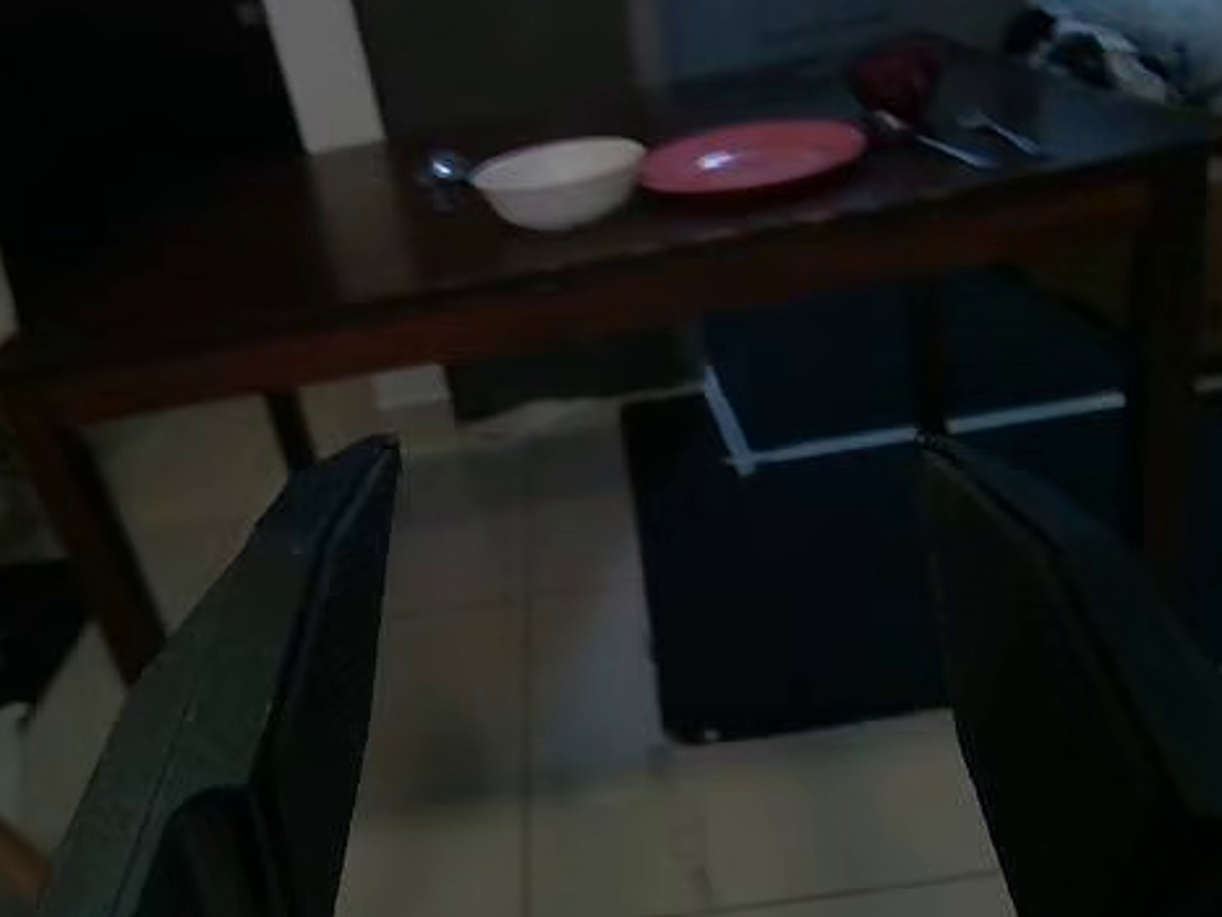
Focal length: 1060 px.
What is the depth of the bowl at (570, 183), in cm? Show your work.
Actual size ≈ 12.4 cm
Edge pixels: (486, 195), (636, 174)
Size in pixels = sqrt((636 - 486)^2 + (195 - 174)^2) = 151 px
Depth = focal length * actual size / size in pixels = 1060 * 12.4 / 151 = 87.0 cm
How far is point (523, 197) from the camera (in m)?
0.860
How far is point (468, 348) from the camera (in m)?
0.840
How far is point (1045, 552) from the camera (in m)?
0.083
